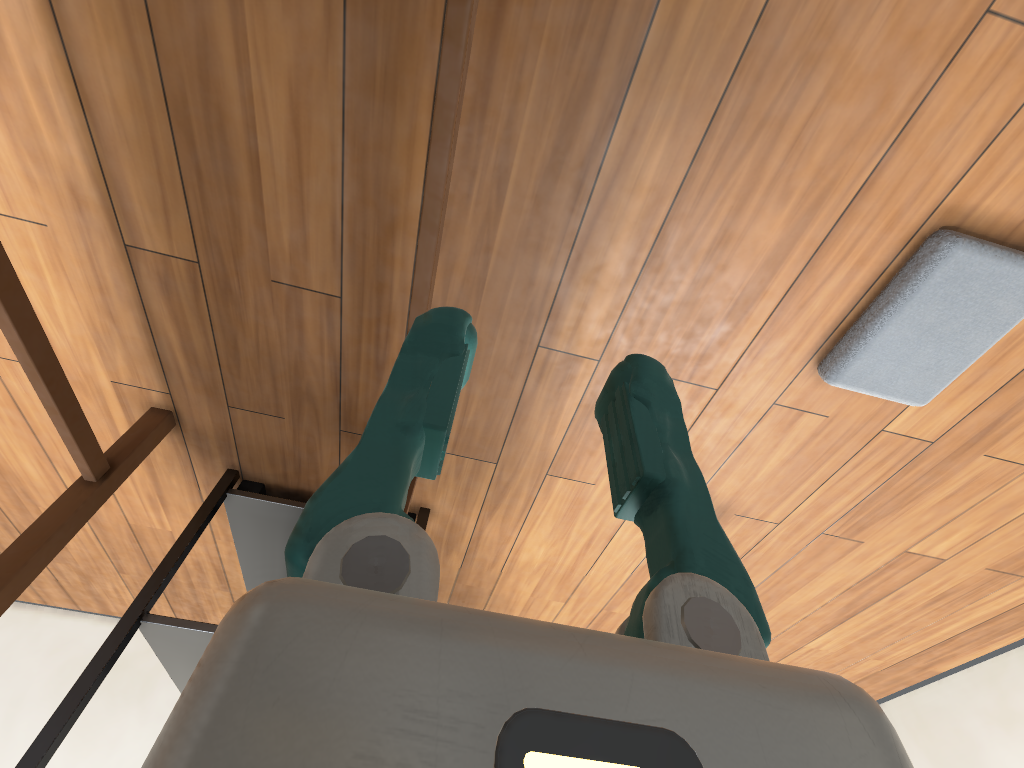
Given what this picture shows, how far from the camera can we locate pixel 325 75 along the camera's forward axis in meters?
0.640

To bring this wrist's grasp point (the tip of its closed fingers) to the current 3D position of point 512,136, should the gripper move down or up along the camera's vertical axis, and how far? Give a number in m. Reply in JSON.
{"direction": "up", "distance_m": 0.364}

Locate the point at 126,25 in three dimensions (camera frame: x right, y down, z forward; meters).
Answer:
(-0.526, -0.489, 0.618)

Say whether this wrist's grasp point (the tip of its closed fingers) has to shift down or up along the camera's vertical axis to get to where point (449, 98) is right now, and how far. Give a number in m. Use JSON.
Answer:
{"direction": "up", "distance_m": 0.285}

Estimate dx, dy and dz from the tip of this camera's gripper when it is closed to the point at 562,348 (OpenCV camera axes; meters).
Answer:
(0.094, -0.067, 0.783)

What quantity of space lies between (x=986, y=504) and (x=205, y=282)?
1.839 metres

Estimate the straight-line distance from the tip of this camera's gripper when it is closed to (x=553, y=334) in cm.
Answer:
77.3

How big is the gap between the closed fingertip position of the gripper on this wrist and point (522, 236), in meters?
0.690

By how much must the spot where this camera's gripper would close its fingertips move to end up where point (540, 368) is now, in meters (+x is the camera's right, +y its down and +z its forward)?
(0.052, -0.028, 0.817)

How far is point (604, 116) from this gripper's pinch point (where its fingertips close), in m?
0.663

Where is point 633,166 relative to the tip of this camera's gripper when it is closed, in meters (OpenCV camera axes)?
(0.178, -0.327, 0.567)

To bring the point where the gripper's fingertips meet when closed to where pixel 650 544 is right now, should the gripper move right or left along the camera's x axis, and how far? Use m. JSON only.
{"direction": "right", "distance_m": 0.020}

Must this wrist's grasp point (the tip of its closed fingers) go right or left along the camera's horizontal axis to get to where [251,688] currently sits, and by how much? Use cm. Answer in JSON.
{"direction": "left", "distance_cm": 2.9}

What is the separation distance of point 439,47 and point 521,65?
113 millimetres

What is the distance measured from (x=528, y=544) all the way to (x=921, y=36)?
129.3cm

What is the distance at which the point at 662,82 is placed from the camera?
0.622 meters

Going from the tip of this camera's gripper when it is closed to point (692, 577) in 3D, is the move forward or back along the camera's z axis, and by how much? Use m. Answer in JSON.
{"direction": "back", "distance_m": 0.049}

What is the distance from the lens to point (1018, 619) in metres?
1.451

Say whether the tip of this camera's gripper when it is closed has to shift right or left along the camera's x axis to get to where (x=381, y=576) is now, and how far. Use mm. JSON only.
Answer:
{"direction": "left", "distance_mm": 25}

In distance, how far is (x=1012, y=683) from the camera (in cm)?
156.1
